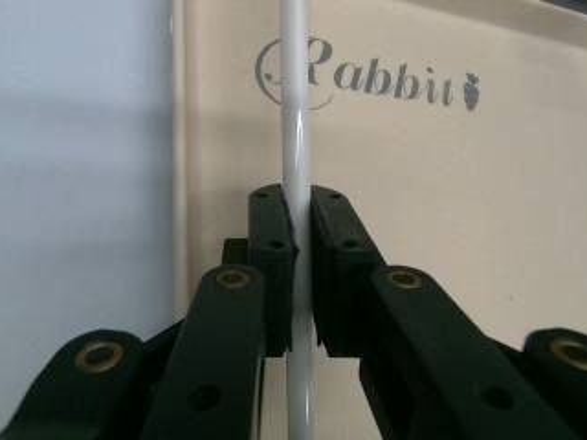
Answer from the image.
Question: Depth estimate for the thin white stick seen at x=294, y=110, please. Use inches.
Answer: approximately 3.9 inches

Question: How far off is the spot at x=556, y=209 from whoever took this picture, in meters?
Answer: approximately 0.170 meters

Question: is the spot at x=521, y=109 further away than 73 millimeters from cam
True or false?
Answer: true

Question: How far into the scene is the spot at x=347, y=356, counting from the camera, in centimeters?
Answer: approximately 8.3 centimeters

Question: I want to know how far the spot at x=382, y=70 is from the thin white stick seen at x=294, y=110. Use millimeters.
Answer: approximately 67 millimeters

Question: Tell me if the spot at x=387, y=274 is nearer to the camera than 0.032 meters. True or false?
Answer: false

